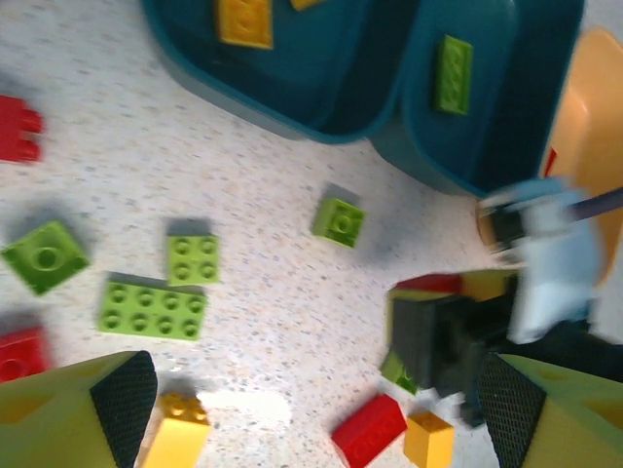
Q1. From the camera's view, which side of the orange-yellow lego at (185, 428) faces away from the square green brick at (46, 257), left or right, so a sideways reach there won't hit the square green brick at (46, 257)?
A1. Right

Q2. If you number the objects in this photo along a horizontal line so that the red lego at (375, 426) gets a larger number than the orange-yellow lego at (185, 428), do you start counting from the left or right?
A2. Left

Q3. Sweeping your eyes across the image from left to right, which do you reach first, the red lego at (375, 426) or the square green brick at (46, 257)?
A3. The square green brick

Q4. If the photo were a map with north at the top, would the square green brick at (46, 257) be south of the red lego at (375, 426)?
A4. No

Q5. If the square green brick at (46, 257) and the red lego at (375, 426) swapped places, would the square green brick at (46, 257) look smaller to the camera afterward?
A5. Yes

Q6. Turn the image a quarter turn counterclockwise. Which of the square green brick at (46, 257) or the orange-yellow lego at (185, 428) would then be further right?
A6. The orange-yellow lego

